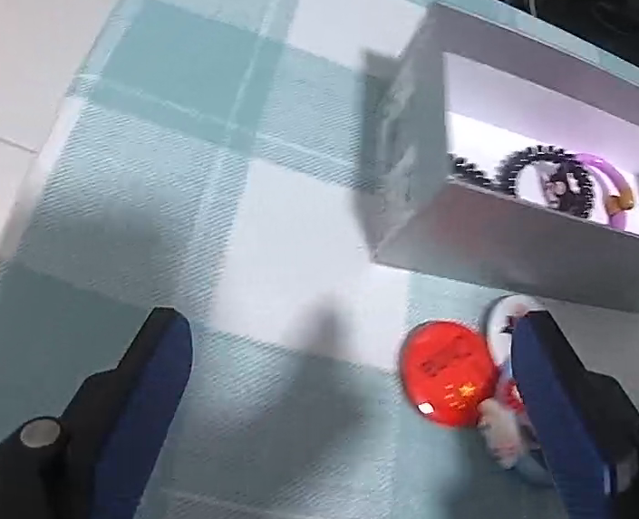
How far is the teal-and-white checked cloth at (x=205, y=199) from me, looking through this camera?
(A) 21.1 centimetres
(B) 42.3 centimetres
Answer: A
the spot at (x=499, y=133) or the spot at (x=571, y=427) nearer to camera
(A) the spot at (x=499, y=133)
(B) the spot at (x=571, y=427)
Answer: B
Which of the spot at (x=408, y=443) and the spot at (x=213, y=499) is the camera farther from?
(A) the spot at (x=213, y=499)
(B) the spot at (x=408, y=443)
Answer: B
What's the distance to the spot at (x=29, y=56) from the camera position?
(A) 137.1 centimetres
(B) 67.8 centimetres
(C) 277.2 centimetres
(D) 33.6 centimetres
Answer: B
